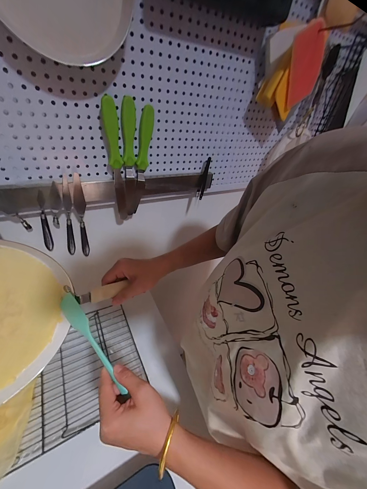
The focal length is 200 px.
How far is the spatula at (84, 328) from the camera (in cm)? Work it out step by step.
Edges: (63, 297), (127, 394)
True size ≈ 17.1 cm
Apparent size = √((127 - 63)² + (394 - 297)²) = 116 px
Depth = focal length × true size / apparent size = 200 × 17.1 / 116 = 29.5 cm
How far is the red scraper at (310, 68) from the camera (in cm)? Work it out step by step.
Edges: (314, 19), (295, 105)
True size ≈ 17.2 cm
Apparent size = √((314 - 295)² + (105 - 19)²) = 88 px
Depth = focal length × true size / apparent size = 200 × 17.2 / 88 = 39.1 cm
